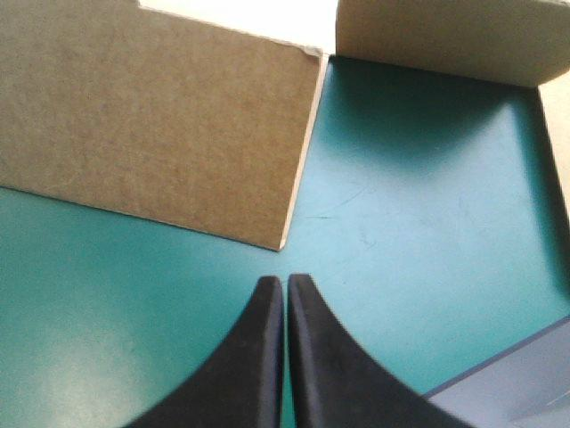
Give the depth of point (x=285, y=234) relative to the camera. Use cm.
approx. 21.0 cm
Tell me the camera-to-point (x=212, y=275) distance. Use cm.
approx. 20.3 cm
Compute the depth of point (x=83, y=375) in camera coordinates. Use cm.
approx. 19.0 cm
